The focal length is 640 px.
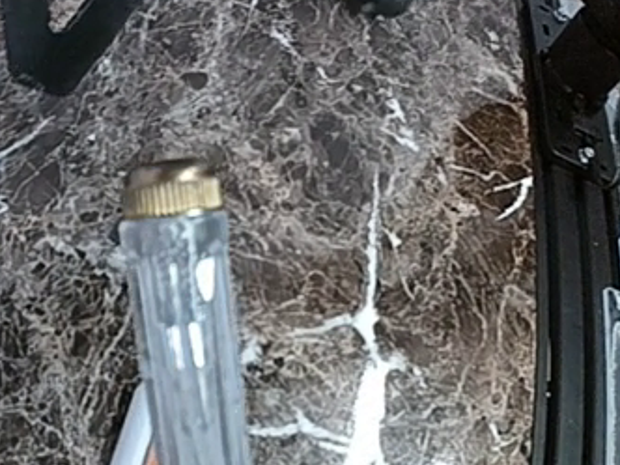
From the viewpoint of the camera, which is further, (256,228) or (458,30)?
(458,30)

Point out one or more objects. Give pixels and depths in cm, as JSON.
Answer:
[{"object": "screwdriver", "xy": [183, 385], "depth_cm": 7.8}]

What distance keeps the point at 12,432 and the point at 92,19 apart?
195mm

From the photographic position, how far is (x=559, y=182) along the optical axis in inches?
17.70

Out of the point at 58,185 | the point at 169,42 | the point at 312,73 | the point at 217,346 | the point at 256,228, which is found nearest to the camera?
the point at 217,346

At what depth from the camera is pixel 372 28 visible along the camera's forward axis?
0.466 metres

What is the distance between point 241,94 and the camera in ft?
1.279

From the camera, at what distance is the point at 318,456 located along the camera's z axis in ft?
0.959

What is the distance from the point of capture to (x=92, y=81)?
359 mm

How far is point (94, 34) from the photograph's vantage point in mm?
139

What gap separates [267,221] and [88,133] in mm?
112

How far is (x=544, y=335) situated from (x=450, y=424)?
0.311 feet

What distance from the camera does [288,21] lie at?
0.440m

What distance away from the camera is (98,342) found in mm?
284

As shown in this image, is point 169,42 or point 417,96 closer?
point 169,42

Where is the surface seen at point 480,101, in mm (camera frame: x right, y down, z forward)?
(129, -97, 464)

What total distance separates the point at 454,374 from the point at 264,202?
0.463 ft

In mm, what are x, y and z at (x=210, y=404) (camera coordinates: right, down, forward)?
(-13, 22, 79)
